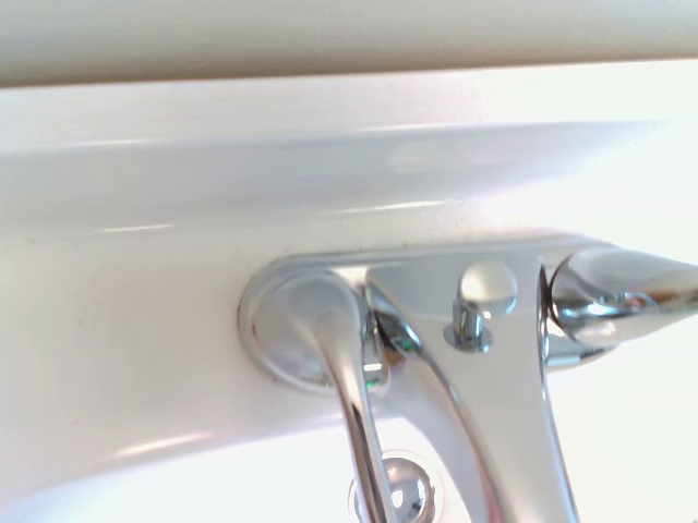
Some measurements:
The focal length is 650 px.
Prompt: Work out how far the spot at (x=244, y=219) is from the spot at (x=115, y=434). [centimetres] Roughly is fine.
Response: 9 centimeters.

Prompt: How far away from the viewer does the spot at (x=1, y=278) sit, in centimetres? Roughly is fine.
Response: 24 centimeters.

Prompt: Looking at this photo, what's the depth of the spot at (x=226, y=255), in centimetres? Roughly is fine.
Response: 26 centimeters.

